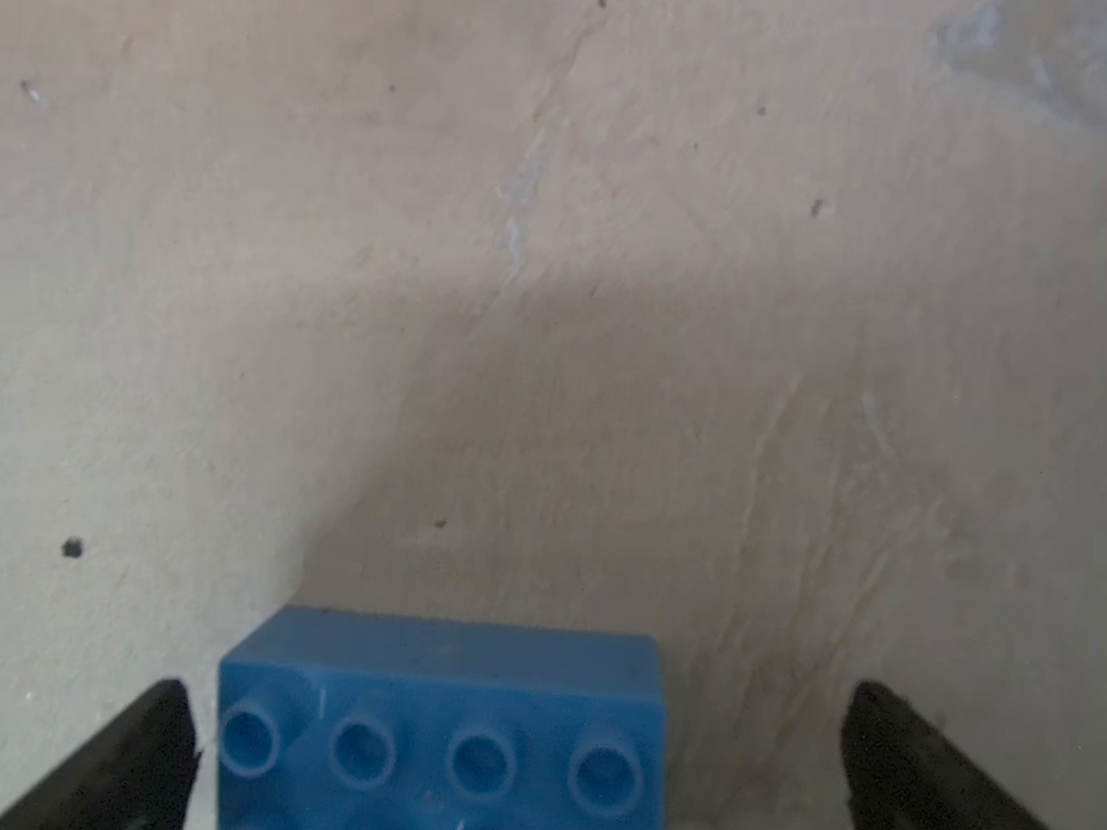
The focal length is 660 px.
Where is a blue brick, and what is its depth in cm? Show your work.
Position in the image: (435, 757)
Endpoints: (219, 756), (663, 794)
Size in the image = √((663 − 219)² + (794 − 756)²) = 446 px
Actual size ≈ 6.0 cm
Depth = focal length × actual size / size in the image = 660 × 6.0 / 446 = 8.9 cm
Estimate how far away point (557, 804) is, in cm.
8.7
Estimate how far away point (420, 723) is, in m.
0.090
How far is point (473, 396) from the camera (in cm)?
10.8
